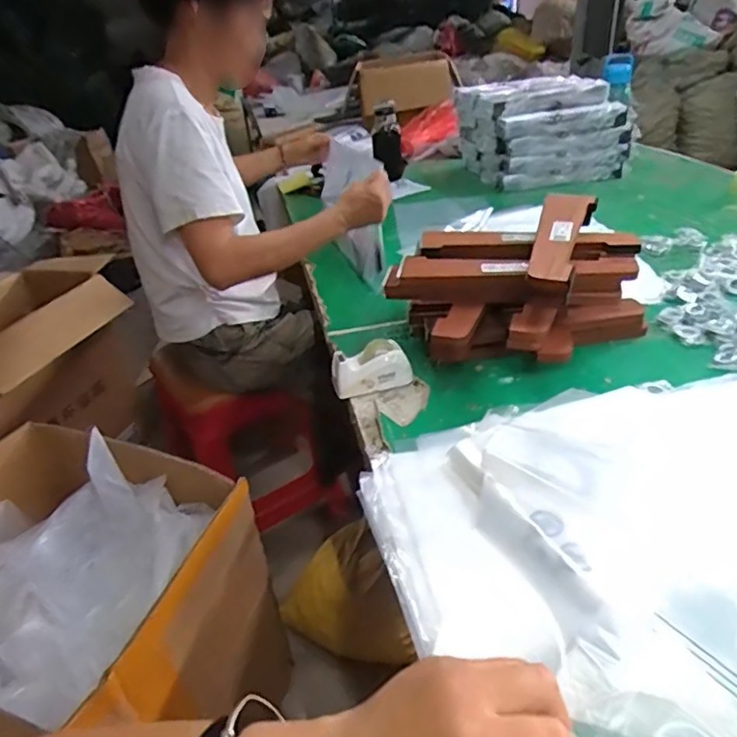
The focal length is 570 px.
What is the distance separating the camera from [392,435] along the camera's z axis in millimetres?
769

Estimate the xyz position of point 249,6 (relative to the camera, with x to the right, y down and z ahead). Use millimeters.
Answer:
(-232, -704, 1113)

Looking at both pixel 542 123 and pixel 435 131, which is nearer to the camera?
pixel 542 123

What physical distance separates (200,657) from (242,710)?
35.8 centimetres

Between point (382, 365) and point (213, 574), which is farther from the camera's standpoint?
point (382, 365)

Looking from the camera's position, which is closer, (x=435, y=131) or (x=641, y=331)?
(x=641, y=331)

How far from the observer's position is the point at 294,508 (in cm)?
142.3

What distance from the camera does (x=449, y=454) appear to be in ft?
2.291

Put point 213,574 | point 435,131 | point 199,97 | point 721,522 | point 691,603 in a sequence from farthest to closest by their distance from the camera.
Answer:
point 435,131 > point 199,97 > point 213,574 > point 721,522 > point 691,603

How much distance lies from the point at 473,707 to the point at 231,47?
3.973ft

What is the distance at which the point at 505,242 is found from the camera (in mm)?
976

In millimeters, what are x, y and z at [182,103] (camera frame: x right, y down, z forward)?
(-312, -444, 959)

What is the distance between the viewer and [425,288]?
2.939ft

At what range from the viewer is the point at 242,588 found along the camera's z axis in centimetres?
70.5

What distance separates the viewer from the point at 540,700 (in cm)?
28.1

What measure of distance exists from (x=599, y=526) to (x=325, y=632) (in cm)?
74.0

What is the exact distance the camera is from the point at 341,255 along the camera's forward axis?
4.113 ft

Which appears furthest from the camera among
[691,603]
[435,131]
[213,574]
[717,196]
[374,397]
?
[435,131]

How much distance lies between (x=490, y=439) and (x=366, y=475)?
155mm

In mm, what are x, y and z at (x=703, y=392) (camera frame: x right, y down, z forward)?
(456, 33, 780)

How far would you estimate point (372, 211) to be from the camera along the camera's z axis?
100.9cm

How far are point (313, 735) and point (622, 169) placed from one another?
174.3 centimetres

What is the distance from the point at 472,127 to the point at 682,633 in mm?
1627
